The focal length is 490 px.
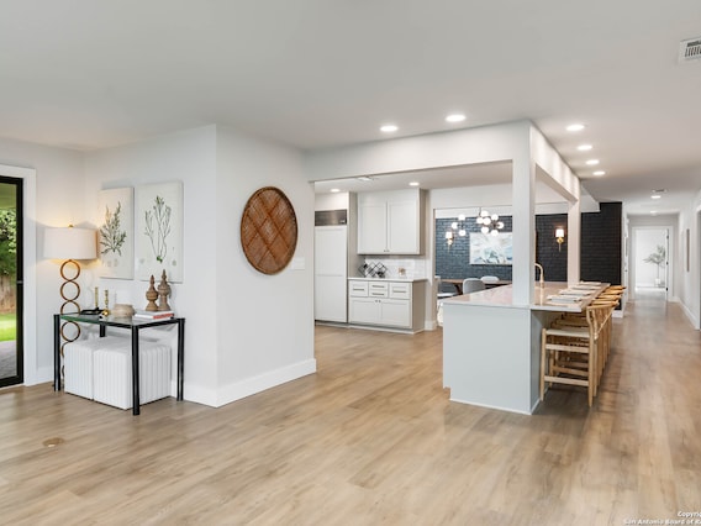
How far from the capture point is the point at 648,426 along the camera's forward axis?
3.60 meters

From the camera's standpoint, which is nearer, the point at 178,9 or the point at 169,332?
the point at 178,9

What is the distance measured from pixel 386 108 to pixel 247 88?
39.7 inches

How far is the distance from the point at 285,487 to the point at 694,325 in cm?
882

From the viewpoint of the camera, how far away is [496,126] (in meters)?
3.98

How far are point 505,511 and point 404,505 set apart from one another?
48 centimetres

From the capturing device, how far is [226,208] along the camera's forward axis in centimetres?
407

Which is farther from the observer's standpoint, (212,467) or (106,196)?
(106,196)

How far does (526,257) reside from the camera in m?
3.87

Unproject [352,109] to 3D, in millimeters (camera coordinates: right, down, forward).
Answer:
(11, -1114, 3549)

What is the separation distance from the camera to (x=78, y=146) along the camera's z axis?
4718 mm

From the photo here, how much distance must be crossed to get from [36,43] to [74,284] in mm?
3078

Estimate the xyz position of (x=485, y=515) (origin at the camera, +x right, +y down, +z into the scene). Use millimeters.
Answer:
(637, 1194, 2337)

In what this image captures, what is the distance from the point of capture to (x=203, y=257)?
4055 millimetres

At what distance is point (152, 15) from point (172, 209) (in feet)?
7.43

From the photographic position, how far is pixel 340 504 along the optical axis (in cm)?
242

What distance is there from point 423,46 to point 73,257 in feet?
12.0

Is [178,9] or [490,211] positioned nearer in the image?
[178,9]

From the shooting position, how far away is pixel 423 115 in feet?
12.2

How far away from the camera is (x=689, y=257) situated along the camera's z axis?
33.7 ft

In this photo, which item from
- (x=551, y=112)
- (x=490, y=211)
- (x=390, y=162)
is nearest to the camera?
(x=551, y=112)

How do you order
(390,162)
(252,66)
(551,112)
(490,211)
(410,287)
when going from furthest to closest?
1. (490,211)
2. (410,287)
3. (390,162)
4. (551,112)
5. (252,66)

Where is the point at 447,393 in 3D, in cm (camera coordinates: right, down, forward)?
(85, 115, 436)
